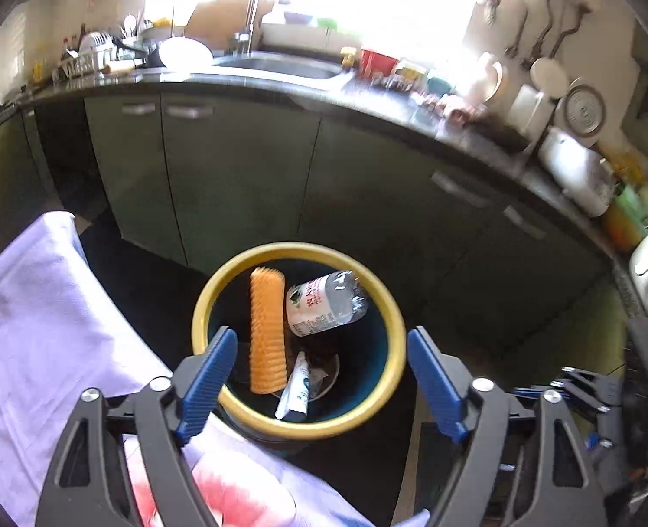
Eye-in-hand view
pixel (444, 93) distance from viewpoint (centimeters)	67.6
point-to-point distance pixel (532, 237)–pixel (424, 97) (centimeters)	48.4
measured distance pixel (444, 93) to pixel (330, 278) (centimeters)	77.8
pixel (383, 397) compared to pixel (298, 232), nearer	pixel (383, 397)
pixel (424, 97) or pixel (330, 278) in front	pixel (330, 278)
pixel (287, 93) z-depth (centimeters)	42.2
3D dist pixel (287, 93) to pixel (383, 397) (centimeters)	50.5
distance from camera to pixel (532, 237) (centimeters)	49.1
